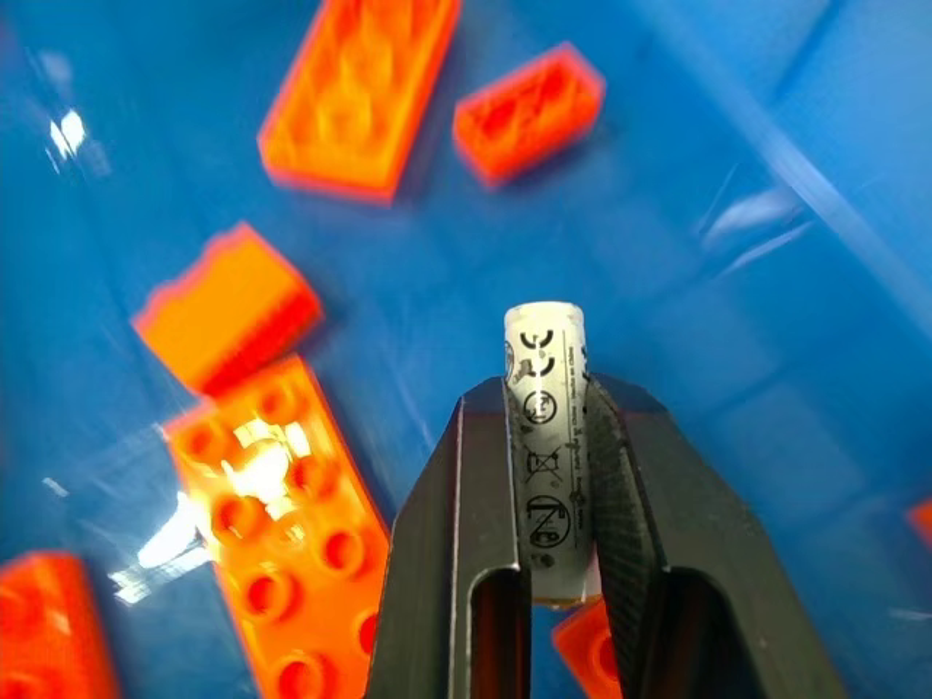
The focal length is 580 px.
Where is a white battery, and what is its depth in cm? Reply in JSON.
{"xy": [545, 334], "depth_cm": 9.6}
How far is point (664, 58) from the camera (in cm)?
14.3
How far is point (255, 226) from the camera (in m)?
0.14
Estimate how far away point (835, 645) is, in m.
0.10
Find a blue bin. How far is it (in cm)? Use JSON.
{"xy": [794, 379], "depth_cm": 11.7}
